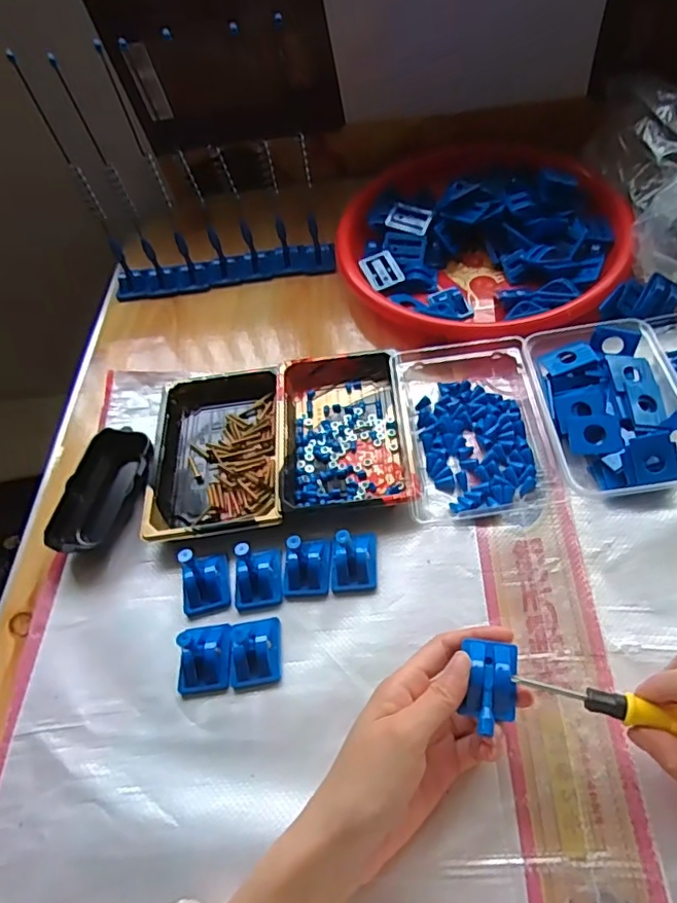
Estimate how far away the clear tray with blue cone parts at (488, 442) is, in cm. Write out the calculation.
Endpoints: (478, 342), (478, 520)
True span ≈ 14.8 cm
Span in pixels = 520 - 342 = 178 px
Focal length ≈ 580 px
Distance = focal length * true span / span in pixels = 580 * 14.8 / 178 = 48.2 cm
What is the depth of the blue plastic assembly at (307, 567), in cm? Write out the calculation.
Endpoints: (298, 535), (298, 599)
True span ≈ 4.6 cm
Span in pixels = 599 - 535 = 64 px
Distance = focal length * true span / span in pixels = 580 * 4.6 / 64 = 41.7 cm
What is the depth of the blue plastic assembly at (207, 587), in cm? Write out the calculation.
Endpoints: (190, 548), (190, 619)
True span ≈ 5.1 cm
Span in pixels = 619 - 548 = 71 px
Distance = focal length * true span / span in pixels = 580 * 5.1 / 71 = 41.7 cm
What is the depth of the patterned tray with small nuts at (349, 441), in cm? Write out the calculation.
Endpoints: (349, 355), (349, 506)
True span ≈ 12.8 cm
Span in pixels = 506 - 355 = 151 px
Distance = focal length * true span / span in pixels = 580 * 12.8 / 151 = 49.2 cm
